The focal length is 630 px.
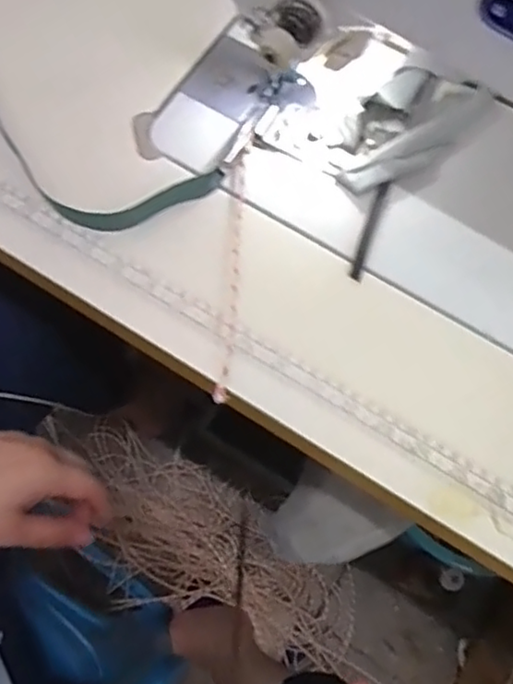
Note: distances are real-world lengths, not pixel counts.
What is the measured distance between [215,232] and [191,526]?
0.712 m

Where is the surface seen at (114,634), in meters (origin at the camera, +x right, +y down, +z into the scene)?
(-0.163, 0.337, 0.718)

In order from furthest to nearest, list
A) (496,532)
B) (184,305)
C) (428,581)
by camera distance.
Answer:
1. (428,581)
2. (184,305)
3. (496,532)

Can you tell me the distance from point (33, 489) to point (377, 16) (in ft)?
1.157

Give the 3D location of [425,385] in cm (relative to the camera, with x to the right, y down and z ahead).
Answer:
(11.7, 3.1, 43.9)

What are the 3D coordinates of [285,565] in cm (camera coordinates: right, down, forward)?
(4.9, 37.6, 105.3)

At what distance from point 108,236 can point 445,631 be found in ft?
3.018

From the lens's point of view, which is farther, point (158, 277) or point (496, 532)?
point (158, 277)

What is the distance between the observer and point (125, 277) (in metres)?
0.423

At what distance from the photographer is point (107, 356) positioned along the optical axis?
3.465 feet

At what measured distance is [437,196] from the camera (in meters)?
0.455

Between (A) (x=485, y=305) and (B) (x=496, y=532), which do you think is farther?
(A) (x=485, y=305)

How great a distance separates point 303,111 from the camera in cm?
48.0

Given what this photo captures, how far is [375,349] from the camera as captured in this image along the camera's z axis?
1.433 feet

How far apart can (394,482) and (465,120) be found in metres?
0.271

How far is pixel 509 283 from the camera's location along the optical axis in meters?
0.439

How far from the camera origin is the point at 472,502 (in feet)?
1.241

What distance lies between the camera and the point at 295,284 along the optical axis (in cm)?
42.7

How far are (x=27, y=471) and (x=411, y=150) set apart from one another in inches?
13.62

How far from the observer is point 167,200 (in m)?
0.433

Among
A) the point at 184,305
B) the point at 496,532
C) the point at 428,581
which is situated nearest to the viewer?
the point at 496,532

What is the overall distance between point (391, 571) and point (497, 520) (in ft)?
2.350
